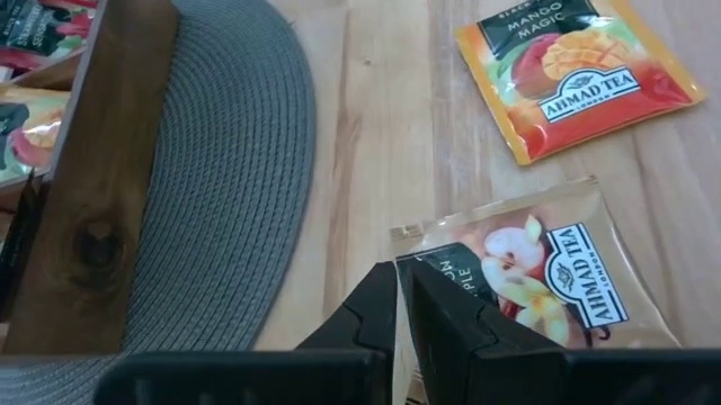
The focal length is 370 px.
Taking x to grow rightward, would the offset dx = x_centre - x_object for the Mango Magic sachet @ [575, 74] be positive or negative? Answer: negative
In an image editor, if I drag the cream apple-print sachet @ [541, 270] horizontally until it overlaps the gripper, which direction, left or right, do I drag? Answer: left
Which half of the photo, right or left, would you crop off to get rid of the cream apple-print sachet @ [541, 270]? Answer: right
